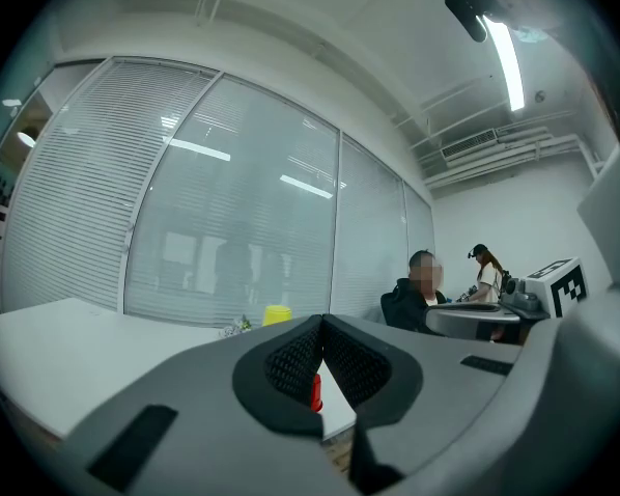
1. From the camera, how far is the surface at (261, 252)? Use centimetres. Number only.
78.6
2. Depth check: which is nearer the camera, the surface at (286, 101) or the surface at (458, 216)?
surface at (286, 101)
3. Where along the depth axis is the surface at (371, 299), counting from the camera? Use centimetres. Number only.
120.7
